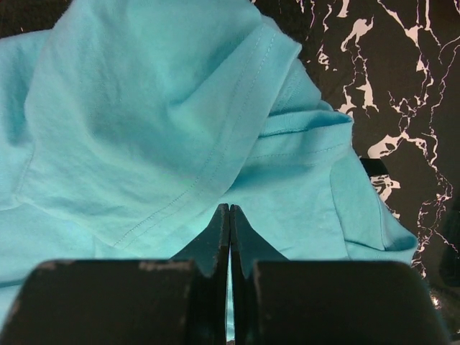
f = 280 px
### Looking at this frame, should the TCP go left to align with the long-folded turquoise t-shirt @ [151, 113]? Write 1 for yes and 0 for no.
1

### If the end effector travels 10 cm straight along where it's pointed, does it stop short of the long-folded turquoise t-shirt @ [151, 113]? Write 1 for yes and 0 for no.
0

